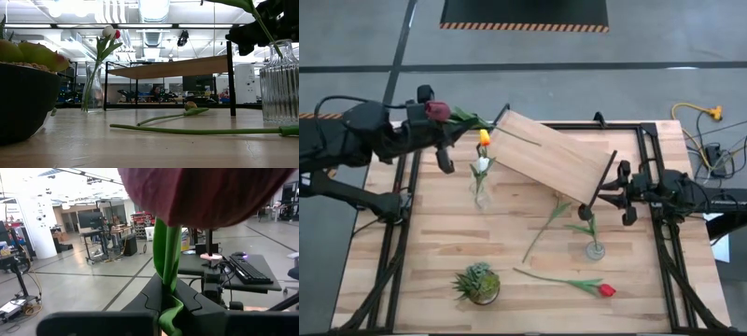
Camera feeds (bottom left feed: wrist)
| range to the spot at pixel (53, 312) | 2.55m. |
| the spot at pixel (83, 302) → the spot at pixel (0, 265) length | 1.48m. |
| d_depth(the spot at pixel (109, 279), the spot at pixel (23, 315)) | 0.92m. |
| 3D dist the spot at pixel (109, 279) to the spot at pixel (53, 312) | 1.24m. |
